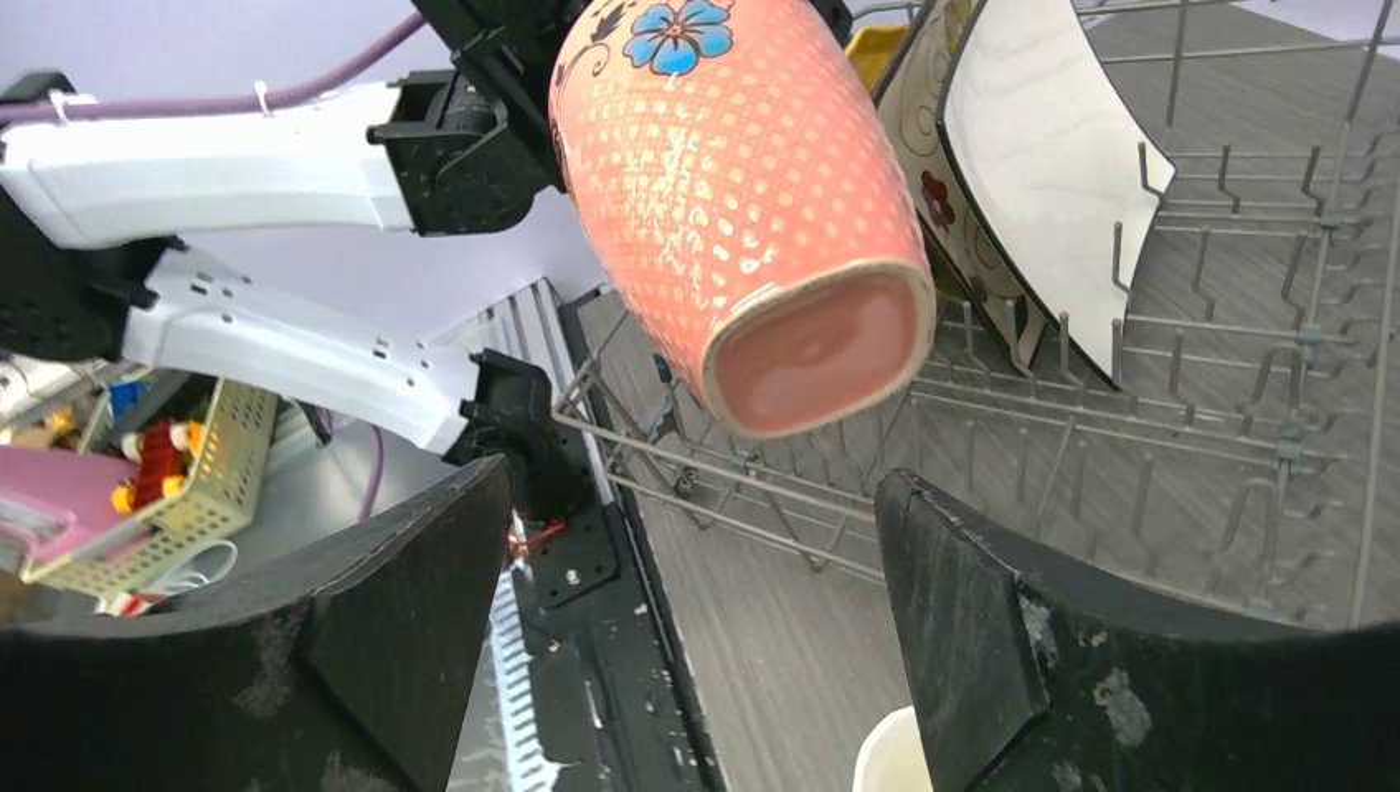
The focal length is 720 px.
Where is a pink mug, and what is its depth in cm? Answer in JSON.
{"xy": [737, 180], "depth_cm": 13.4}
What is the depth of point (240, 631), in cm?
6.4
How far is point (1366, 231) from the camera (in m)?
0.48
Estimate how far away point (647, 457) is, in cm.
60.4
